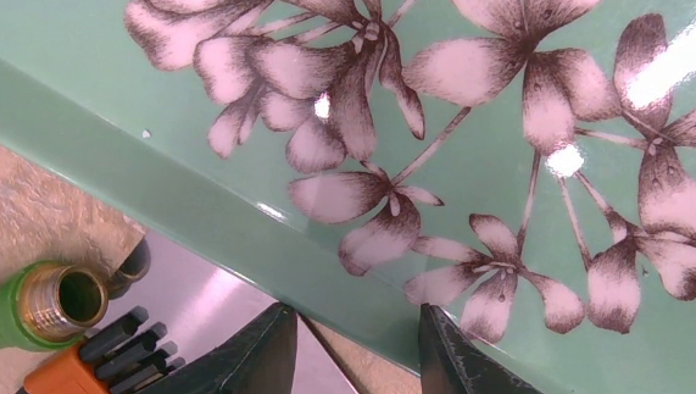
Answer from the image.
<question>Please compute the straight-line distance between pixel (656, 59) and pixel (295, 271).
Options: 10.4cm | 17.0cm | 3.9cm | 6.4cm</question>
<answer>10.4cm</answer>
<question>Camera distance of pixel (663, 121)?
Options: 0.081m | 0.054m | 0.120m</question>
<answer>0.120m</answer>
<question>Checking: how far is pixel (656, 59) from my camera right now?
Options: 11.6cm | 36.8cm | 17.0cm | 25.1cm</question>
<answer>11.6cm</answer>
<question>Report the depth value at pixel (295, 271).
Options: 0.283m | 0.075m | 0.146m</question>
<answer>0.146m</answer>
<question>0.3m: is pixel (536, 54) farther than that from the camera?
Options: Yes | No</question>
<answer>No</answer>
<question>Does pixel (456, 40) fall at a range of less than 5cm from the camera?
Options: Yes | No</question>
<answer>No</answer>
